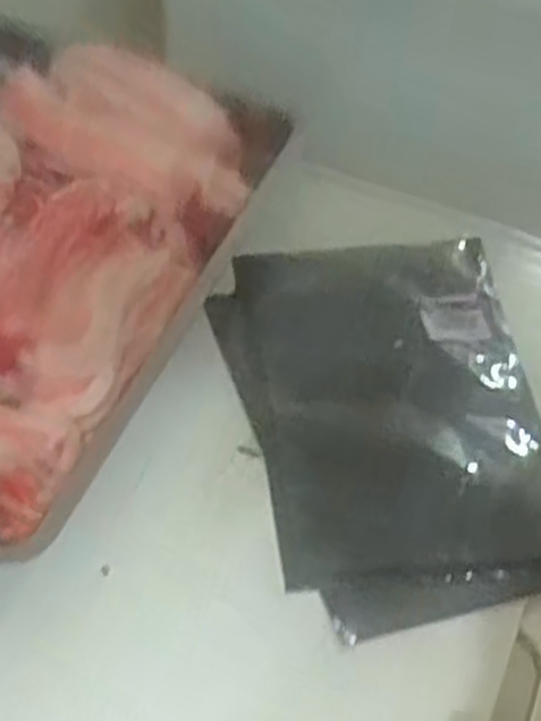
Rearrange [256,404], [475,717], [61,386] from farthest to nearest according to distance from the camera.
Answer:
1. [256,404]
2. [61,386]
3. [475,717]

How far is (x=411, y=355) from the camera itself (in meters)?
0.686

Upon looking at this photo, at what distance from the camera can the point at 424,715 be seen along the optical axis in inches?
21.25

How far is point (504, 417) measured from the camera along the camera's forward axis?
653 mm

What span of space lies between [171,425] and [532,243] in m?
0.327

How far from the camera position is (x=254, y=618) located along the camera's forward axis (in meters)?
0.564

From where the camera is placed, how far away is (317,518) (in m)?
0.590

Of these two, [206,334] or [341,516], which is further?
[206,334]

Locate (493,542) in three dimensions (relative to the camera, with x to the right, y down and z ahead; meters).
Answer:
(0.145, 0.118, 0.597)

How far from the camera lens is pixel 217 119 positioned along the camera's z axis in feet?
2.532

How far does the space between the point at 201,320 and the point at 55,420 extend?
6.44 inches

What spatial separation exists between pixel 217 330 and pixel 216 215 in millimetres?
93

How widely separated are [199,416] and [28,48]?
1.235ft

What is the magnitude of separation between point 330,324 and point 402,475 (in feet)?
0.436

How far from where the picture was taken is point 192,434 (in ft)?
2.120

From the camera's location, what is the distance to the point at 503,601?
0.586m

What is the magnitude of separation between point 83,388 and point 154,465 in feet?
0.241

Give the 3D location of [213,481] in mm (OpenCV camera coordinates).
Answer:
(-38, 82, 618)

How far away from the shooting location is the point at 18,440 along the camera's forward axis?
1.888 feet

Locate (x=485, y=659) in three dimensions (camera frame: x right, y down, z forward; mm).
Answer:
(135, 187, 566)

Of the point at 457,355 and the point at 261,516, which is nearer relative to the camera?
the point at 261,516

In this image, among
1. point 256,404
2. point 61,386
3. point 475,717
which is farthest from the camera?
point 256,404
